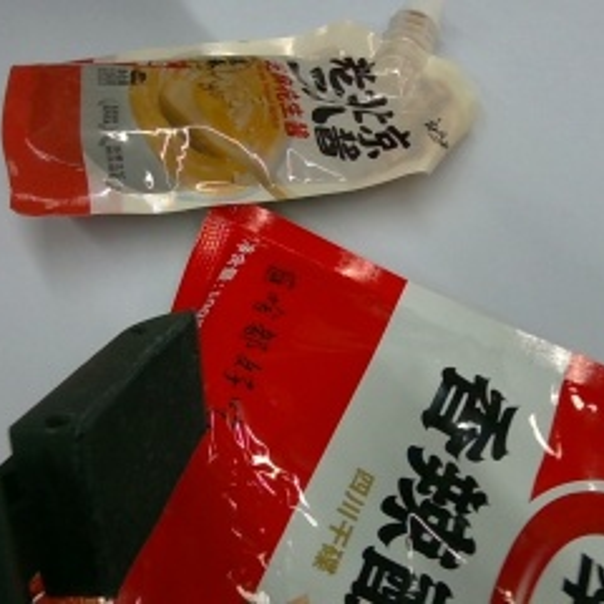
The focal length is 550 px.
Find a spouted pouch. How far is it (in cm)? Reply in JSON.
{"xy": [235, 119], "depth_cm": 18.2}
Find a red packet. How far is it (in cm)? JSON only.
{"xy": [449, 464], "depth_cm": 15.2}
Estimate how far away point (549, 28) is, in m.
0.253
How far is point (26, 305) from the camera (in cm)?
16.8
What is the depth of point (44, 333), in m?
0.164
